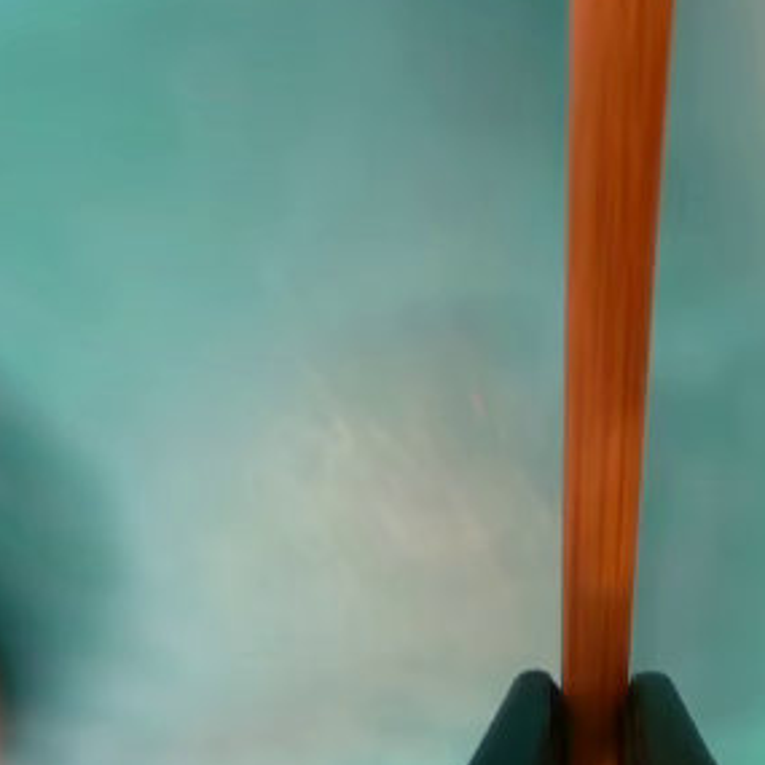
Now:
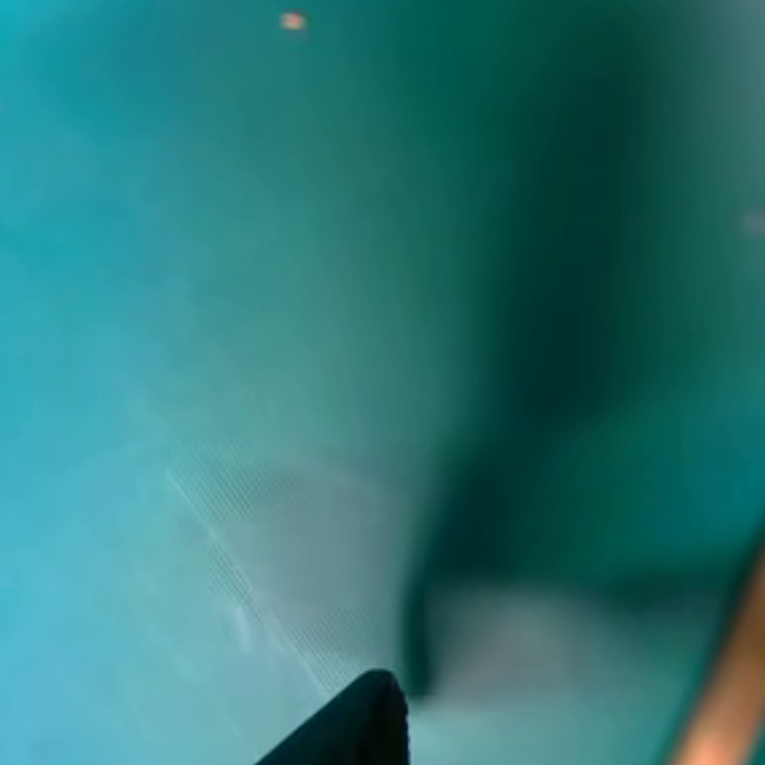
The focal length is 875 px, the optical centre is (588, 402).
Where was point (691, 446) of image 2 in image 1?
out of view
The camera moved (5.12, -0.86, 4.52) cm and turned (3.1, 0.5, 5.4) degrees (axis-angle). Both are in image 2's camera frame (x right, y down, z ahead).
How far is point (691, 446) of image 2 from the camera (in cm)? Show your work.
Match in image 1: out of view, so can't triangulate
Estimated depth ≈ 9.6 cm
